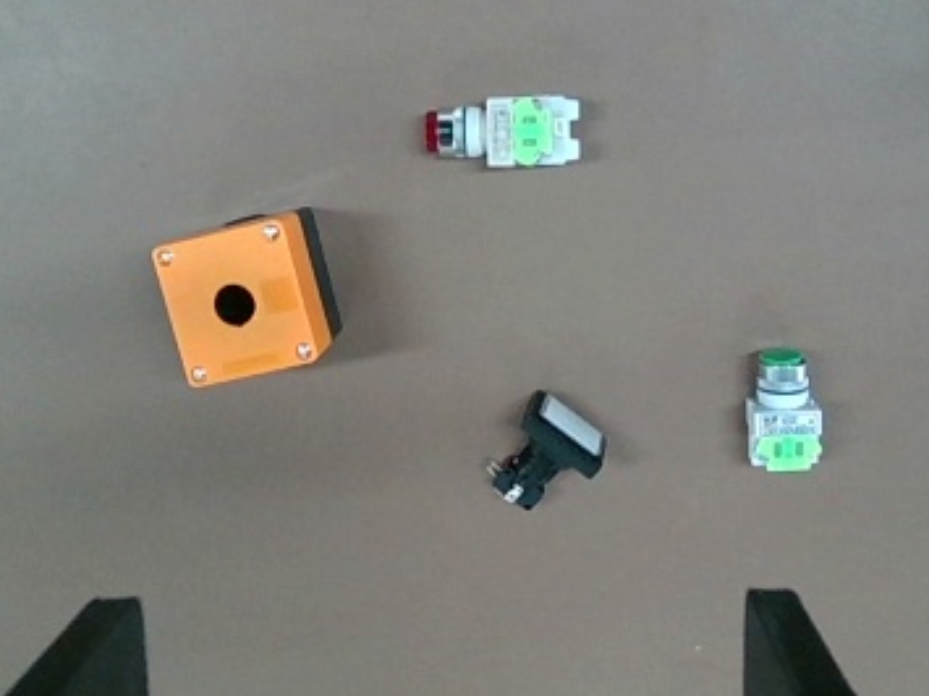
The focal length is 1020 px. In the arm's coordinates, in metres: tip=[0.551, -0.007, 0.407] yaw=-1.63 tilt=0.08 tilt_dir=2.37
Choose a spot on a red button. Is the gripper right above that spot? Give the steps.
Red button: at (511, 134)
Going straight down, the gripper lands at: (538, 227)
Offset right in the picture ≈ -0.012 m
Offset up in the picture ≈ 0.053 m
Picture right, in the arm's axes = (cos(yaw), sin(yaw)) = (cos(-1.63), sin(-1.63)) = (-0.059, -0.998)
Picture up, in the arm's axes = (-sin(yaw), cos(yaw)) = (0.998, -0.059)
Move = offset right × picture right + offset up × picture up = -0.012 × (-0.059, -0.998) + 0.053 × (0.998, -0.059) = (0.054, 0.009) m
Goal = tip + move = (0.551, -0.007) + (0.054, 0.009) = (0.605, 0.002) m
Length of the move = √(0.054² + 0.009²) = 0.055 m
Lined up (within 0.02 m)? 0.055 ≥ 0.02, so no
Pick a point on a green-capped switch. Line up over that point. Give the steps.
Green-capped switch: at (783, 406)
Going straight down, the gripper lands at: (538, 227)
Offset right in the picture ≈ 0.133 m
Offset up in the picture ≈ -0.097 m
Picture right, in the arm's axes = (cos(yaw), sin(yaw)) = (cos(-1.63), sin(-1.63)) = (-0.059, -0.998)
Picture up, in the arm's axes = (-sin(yaw), cos(yaw)) = (0.998, -0.059)
Move = offset right × picture right + offset up × picture up = 0.133 × (-0.059, -0.998) + (-0.097) × (0.998, -0.059) = (-0.105, -0.127) m
Goal = tip + move = (0.551, -0.007) + (-0.105, -0.127) = (0.446, -0.134) m
Length of the move = √((-0.105)² + (-0.127)²) = 0.165 m
Lined up before moving (within 0.02 m)? 0.165 ≥ 0.02, so no
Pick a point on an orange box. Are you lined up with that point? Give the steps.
Orange box: at (242, 299)
Going straight down, the gripper lands at: (538, 227)
Offset right in the picture ≈ -0.154 m
Offset up in the picture ≈ -0.028 m
Picture right, in the arm's axes = (cos(yaw), sin(yaw)) = (cos(-1.63), sin(-1.63)) = (-0.059, -0.998)
Picture up, in the arm's axes = (-sin(yaw), cos(yaw)) = (0.998, -0.059)
Move = offset right × picture right + offset up × picture up = -0.154 × (-0.059, -0.998) + (-0.028) × (0.998, -0.059) = (-0.019, 0.155) m
Goal = tip + move = (0.551, -0.007) + (-0.019, 0.155) = (0.532, 0.148) m
Length of the move = √((-0.019)² + 0.155²) = 0.156 m
Lined up (within 0.02 m)? 0.156 ≥ 0.02, so no
